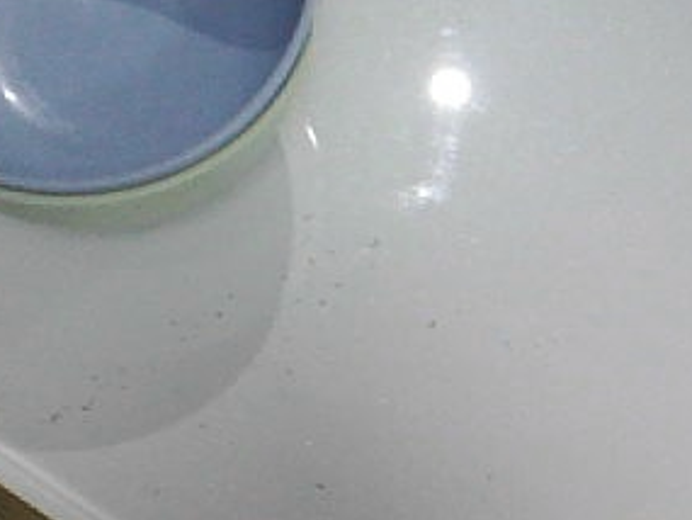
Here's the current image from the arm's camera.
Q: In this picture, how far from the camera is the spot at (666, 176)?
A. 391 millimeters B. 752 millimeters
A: A. 391 millimeters
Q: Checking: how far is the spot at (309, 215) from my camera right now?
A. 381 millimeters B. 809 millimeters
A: A. 381 millimeters
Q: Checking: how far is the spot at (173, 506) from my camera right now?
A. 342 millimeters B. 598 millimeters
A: A. 342 millimeters
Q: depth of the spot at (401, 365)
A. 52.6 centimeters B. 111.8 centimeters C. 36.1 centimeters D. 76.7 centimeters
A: C. 36.1 centimeters
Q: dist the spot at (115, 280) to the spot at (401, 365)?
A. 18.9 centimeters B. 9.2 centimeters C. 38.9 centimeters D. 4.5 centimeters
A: B. 9.2 centimeters
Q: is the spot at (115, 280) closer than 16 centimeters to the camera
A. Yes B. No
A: B. No
